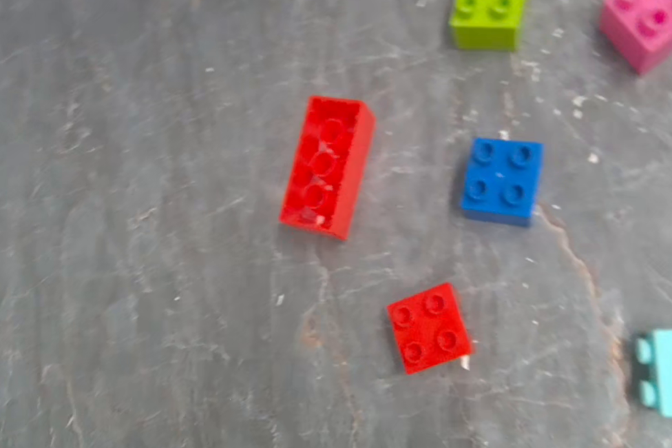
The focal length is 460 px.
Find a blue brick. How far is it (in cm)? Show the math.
Pixel: (500, 182)
Edge pixels: (464, 174), (539, 186)
Span in the image = sqrt((539 - 464)**2 + (186 - 174)**2) = 76 px
Actual span ~ 3.3 cm
Depth = focal length * actual span / span in the image = 460 * 3.3 / 76 = 20.0 cm
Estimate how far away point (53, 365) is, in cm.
30.8
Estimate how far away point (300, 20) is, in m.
0.278
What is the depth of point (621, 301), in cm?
20.3
